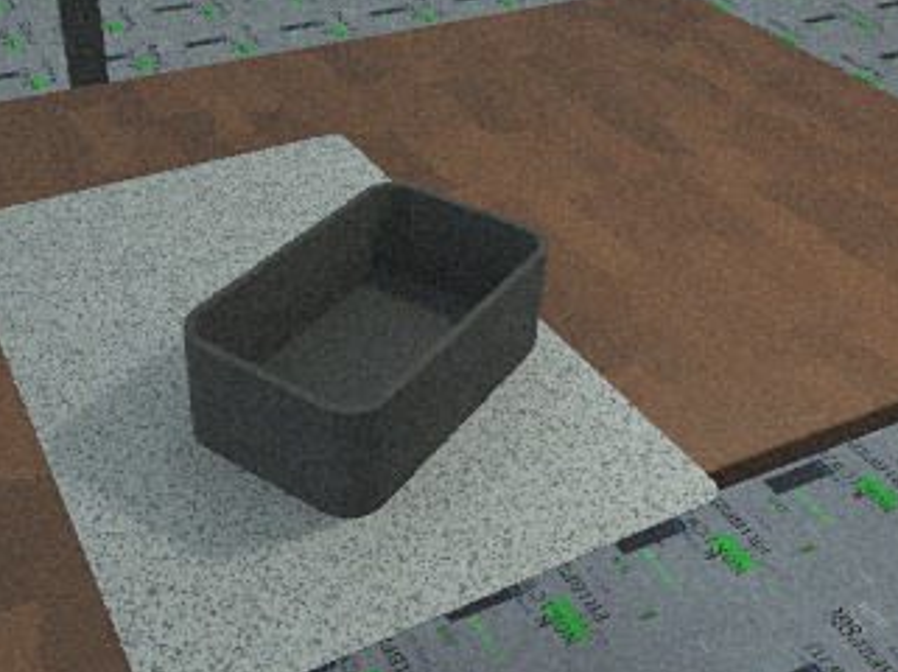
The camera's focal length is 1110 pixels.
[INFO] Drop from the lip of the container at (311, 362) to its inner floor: 3.5 inches
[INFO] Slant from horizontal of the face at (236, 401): 90 degrees
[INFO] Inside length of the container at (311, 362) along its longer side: 10.3 inches
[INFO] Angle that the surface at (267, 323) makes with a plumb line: 0 degrees
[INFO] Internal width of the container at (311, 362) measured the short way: 6.1 inches
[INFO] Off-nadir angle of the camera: 53 degrees
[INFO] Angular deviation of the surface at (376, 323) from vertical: 90 degrees
